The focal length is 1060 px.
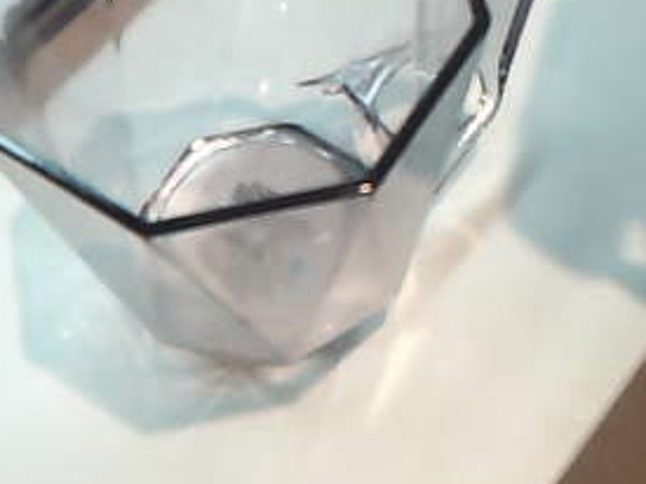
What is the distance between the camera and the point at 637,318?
243 mm

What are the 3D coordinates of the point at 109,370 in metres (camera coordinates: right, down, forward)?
(-0.048, 0.029, 0.241)

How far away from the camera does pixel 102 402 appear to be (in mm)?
238

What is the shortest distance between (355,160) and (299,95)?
0.022 meters

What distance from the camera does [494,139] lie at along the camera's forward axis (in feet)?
0.855

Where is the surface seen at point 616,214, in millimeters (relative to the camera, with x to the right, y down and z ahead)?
(70, -6, 253)

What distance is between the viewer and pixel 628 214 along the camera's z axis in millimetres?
252

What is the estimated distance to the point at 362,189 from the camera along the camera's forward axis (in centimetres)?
14.4

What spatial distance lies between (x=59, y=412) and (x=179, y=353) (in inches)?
1.13

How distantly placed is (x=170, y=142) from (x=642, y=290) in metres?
0.118

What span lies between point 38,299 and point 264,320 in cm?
7.6

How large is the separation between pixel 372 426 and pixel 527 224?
0.061 m

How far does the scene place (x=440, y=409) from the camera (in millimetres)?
236

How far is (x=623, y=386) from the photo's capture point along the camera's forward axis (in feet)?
0.779

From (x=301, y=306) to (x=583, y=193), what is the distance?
9.6 centimetres

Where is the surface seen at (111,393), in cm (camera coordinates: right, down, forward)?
(-4.7, 3.4, 23.9)

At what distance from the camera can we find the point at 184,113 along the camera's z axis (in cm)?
26.3

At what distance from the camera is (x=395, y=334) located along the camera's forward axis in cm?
24.2
